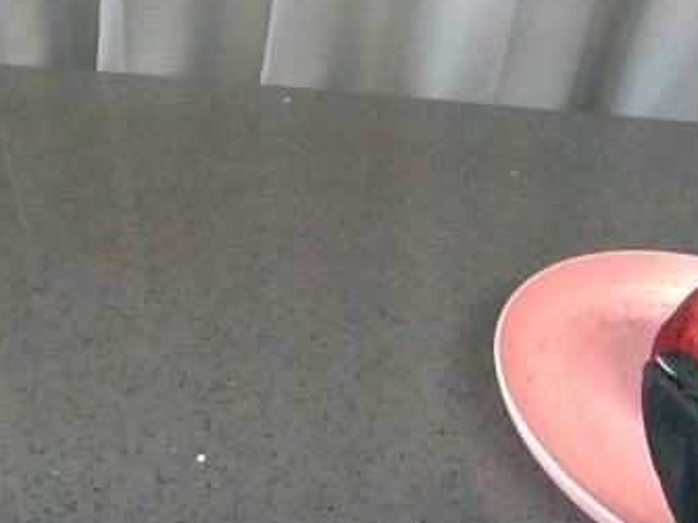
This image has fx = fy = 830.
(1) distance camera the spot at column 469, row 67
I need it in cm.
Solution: 72.3 cm or so.
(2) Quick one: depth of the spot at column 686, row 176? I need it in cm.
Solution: 65.3 cm from the camera.
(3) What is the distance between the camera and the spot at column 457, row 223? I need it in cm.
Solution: Approximately 57.4 cm.
